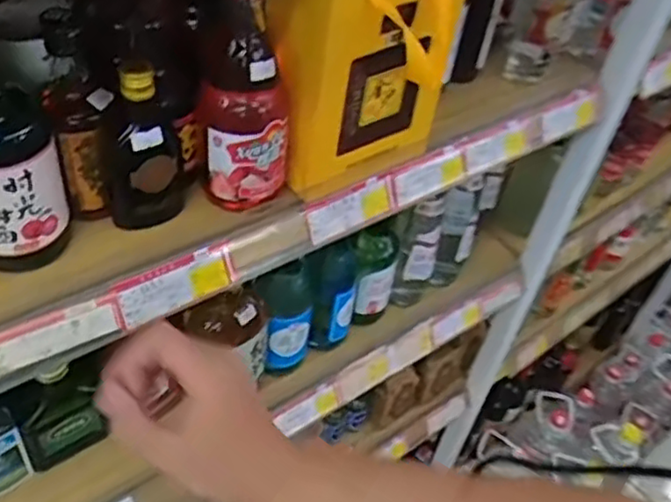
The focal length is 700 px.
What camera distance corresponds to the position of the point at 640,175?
1.16 meters

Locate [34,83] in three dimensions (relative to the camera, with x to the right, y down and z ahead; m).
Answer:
(-0.208, -0.115, 0.481)

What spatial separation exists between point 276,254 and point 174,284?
9.4 centimetres

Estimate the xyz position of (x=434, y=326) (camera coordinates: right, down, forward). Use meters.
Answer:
(0.125, 0.095, 0.885)

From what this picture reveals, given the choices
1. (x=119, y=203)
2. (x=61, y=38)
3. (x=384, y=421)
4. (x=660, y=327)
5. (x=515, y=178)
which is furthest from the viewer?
(x=660, y=327)

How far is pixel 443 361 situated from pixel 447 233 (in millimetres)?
274

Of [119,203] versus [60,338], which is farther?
[119,203]

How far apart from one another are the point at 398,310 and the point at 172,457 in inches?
20.19

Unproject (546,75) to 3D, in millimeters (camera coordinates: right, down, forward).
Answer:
(227, -189, 749)

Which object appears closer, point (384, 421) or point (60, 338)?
point (60, 338)

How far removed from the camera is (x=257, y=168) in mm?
519

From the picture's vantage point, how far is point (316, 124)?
0.52 meters

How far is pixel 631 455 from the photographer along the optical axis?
160.2 cm

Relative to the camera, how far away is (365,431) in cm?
108.2

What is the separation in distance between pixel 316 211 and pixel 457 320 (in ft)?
1.32

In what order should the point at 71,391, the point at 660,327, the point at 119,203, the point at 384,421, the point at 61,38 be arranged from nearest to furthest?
the point at 61,38 → the point at 119,203 → the point at 71,391 → the point at 384,421 → the point at 660,327

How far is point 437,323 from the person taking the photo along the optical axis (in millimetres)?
886

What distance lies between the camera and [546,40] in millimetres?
721

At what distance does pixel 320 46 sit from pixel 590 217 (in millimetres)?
794

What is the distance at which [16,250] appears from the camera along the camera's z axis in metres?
0.46

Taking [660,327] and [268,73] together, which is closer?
[268,73]

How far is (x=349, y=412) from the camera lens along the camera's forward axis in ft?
3.46

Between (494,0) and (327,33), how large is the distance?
0.28 m
